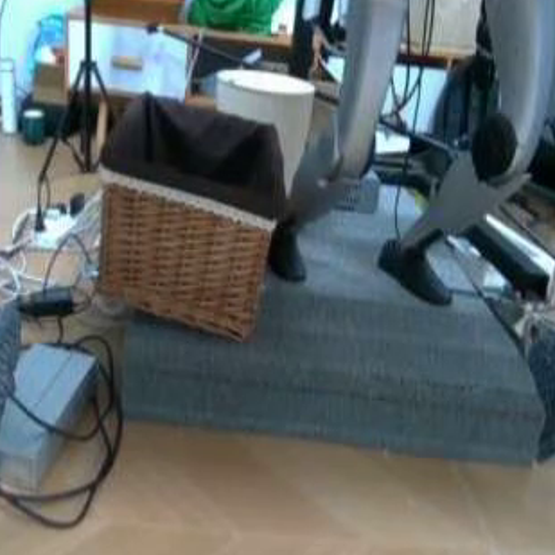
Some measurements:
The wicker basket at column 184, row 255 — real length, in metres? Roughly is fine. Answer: Around 0.28 m long.
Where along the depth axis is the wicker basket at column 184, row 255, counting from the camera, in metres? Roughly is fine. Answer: I'd estimate 1.02 m.
